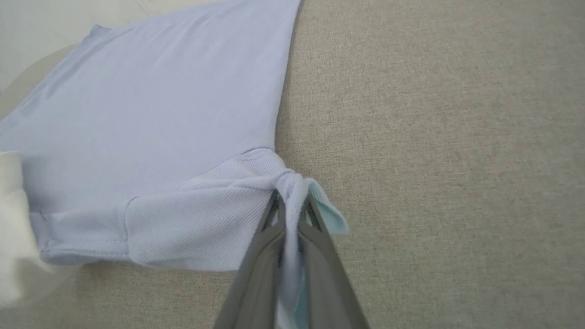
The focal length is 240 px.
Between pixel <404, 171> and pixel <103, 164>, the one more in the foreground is pixel <404, 171>.
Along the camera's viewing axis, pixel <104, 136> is 24 cm out.
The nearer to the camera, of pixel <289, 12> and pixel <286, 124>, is pixel <286, 124>.
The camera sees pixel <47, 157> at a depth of 24 cm.
